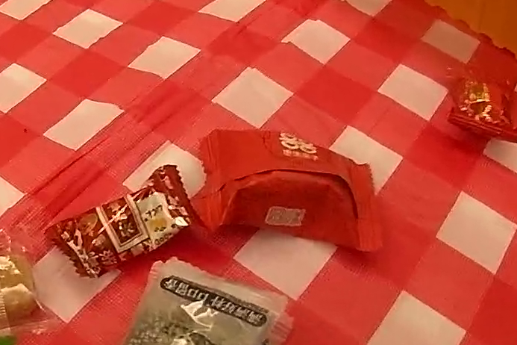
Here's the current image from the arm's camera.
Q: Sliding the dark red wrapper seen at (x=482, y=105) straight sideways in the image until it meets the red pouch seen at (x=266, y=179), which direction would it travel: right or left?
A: left
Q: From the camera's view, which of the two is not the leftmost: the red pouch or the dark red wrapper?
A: the dark red wrapper
